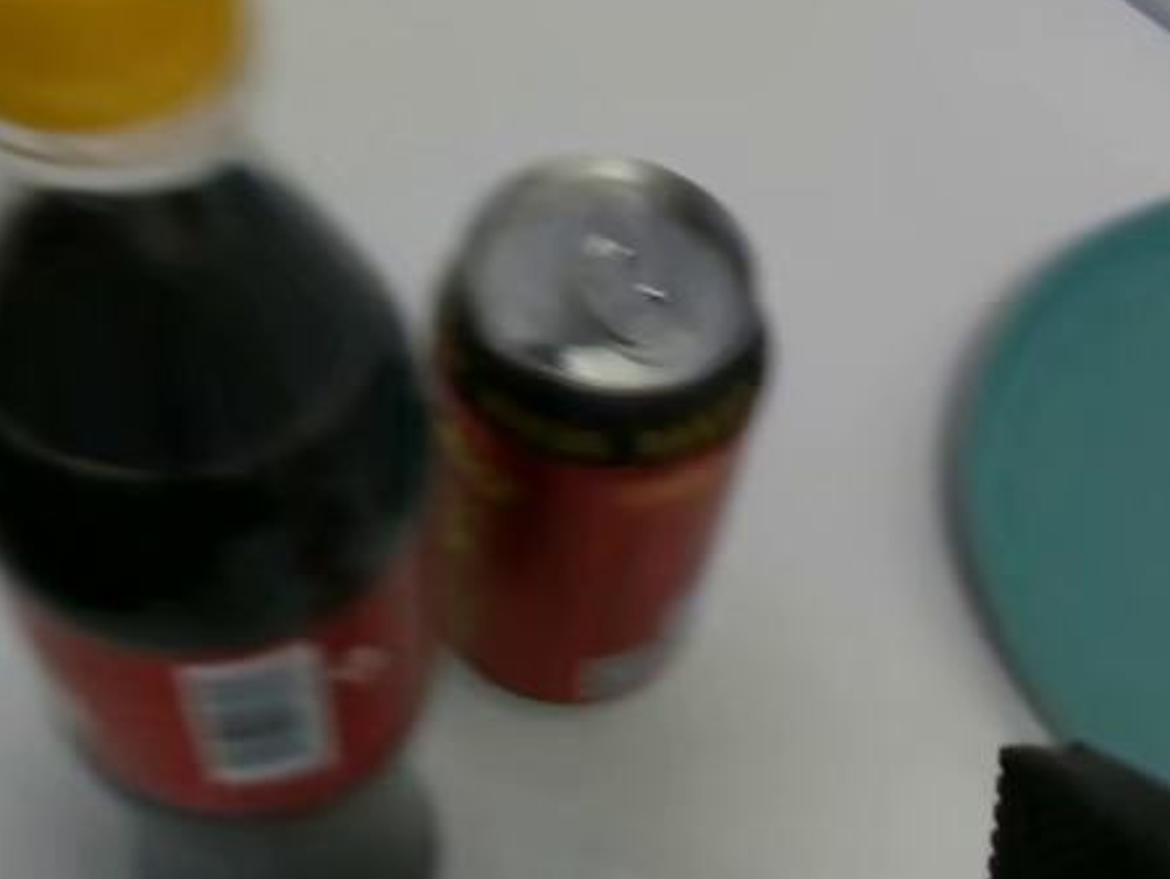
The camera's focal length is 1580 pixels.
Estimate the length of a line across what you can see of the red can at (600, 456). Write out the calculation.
Real span: about 10.3 cm
Edges: (600, 161), (600, 699)
Apparent span = 699 - 161 = 538 px
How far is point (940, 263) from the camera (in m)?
0.388
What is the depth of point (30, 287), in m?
0.158
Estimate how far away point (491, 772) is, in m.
0.307
